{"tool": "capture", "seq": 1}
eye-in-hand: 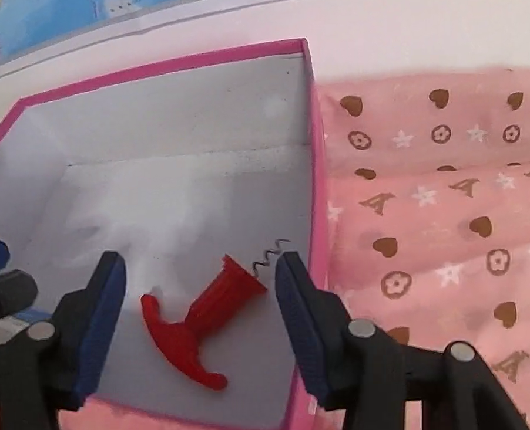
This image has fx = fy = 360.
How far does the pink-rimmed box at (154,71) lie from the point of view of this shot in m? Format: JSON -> {"result_m": 0.262}
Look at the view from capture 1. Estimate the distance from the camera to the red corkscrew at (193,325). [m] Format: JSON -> {"result_m": 0.224}
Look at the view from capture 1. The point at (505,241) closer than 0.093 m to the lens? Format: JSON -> {"result": false}
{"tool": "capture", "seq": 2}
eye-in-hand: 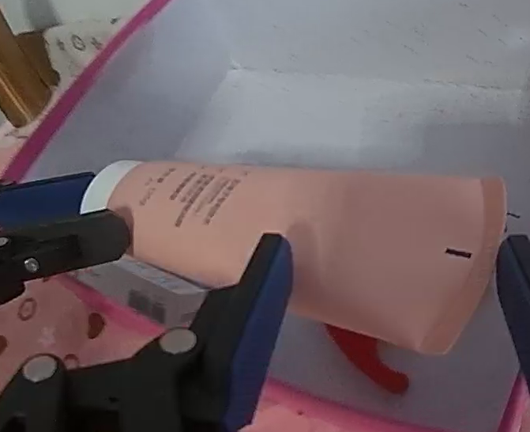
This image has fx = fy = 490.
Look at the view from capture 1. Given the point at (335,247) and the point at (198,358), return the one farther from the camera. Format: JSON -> {"result": "point at (335,247)"}
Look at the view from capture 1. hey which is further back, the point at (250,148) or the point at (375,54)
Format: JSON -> {"result": "point at (250,148)"}
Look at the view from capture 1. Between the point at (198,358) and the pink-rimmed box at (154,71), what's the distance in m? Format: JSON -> {"result_m": 0.218}
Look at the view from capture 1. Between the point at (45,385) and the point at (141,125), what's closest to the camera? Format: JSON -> {"result": "point at (45,385)"}
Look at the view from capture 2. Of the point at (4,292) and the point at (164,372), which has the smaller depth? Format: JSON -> {"result": "point at (164,372)"}
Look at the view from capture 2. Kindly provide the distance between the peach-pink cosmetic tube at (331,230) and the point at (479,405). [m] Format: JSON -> {"result_m": 0.133}
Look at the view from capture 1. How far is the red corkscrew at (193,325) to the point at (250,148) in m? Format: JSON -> {"result_m": 0.168}
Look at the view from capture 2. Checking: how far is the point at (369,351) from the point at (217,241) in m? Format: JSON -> {"result_m": 0.118}
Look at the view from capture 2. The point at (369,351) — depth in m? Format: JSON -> {"result_m": 0.232}
